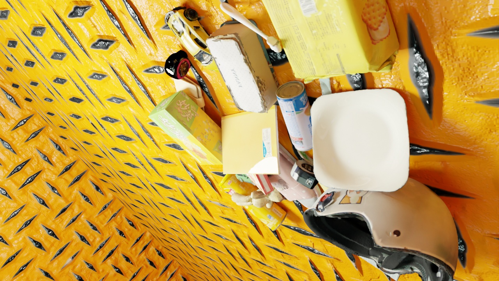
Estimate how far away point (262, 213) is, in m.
1.019
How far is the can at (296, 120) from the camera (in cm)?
67.9
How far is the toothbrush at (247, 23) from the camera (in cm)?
57.2
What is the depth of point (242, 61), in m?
0.636
